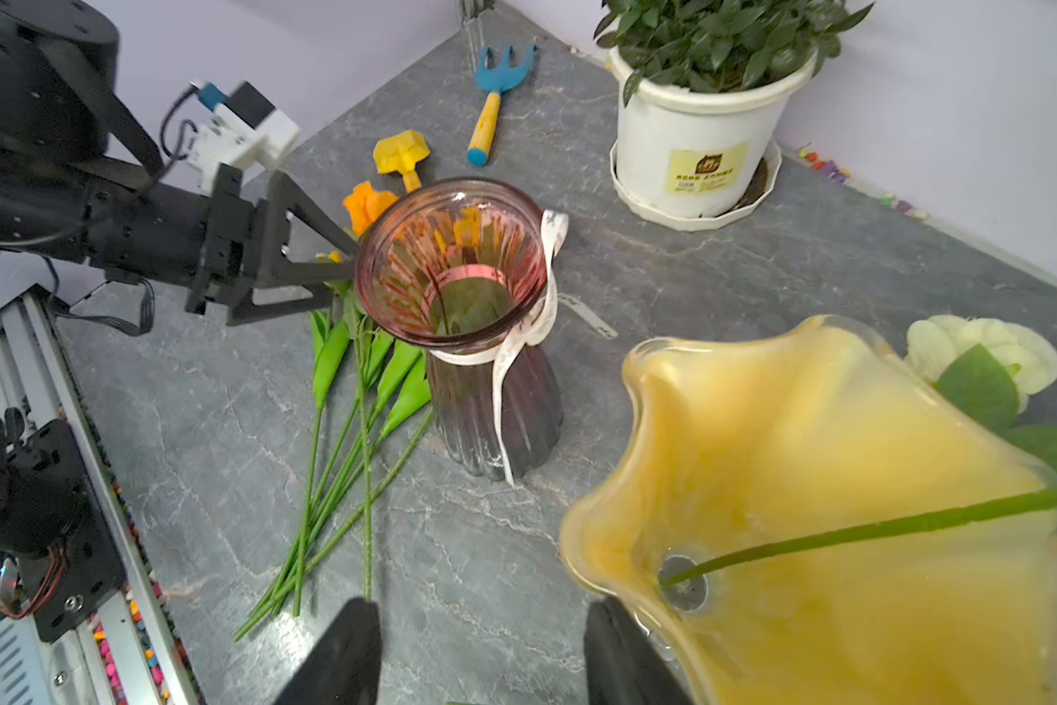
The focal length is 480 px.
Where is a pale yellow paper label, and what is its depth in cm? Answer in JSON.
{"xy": [700, 171], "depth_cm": 42.6}
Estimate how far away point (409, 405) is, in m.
0.436
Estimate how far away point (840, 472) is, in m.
0.191
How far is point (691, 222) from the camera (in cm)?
47.2
